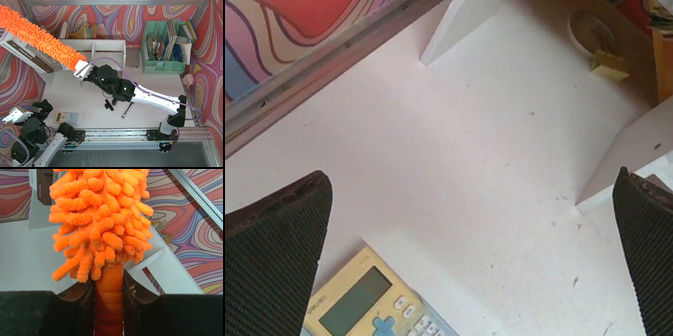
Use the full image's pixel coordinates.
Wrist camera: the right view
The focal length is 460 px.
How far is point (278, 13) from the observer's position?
41.5cm

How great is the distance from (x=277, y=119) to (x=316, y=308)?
0.18 meters

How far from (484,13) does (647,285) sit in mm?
480

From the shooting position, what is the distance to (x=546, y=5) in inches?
25.82

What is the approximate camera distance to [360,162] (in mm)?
443

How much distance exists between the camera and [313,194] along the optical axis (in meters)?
0.14

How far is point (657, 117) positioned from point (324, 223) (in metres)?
0.46

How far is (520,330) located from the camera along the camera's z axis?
1.422ft

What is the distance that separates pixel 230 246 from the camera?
9.3 centimetres

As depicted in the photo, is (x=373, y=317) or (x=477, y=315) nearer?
(x=373, y=317)

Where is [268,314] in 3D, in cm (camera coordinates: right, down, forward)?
(-4.2, 3.4, 11.1)

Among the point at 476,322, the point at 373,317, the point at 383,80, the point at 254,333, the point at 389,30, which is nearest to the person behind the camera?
the point at 254,333

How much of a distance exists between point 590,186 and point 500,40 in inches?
8.74

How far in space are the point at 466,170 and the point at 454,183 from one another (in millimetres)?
22

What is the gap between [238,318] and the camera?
3.85 inches

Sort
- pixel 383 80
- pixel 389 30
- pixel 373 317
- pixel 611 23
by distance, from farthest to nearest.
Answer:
pixel 611 23
pixel 389 30
pixel 383 80
pixel 373 317

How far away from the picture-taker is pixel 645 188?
12.3cm

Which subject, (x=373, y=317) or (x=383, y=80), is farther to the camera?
(x=383, y=80)

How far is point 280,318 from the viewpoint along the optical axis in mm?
117

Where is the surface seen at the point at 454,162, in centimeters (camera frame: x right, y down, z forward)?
(0.7, -0.7, 48.3)

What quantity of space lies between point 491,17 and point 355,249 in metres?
0.36

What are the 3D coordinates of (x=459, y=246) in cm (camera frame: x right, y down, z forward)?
(1.1, 7.5, 44.6)

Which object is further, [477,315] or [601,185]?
[601,185]
